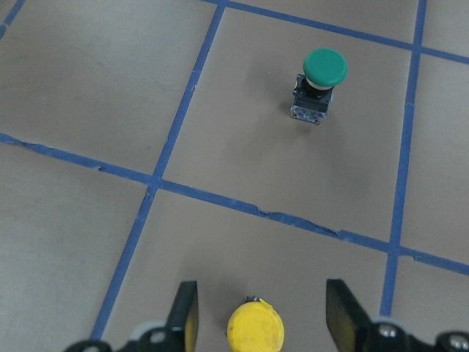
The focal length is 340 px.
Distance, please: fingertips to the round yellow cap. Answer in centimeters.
Around 8.1 centimeters.
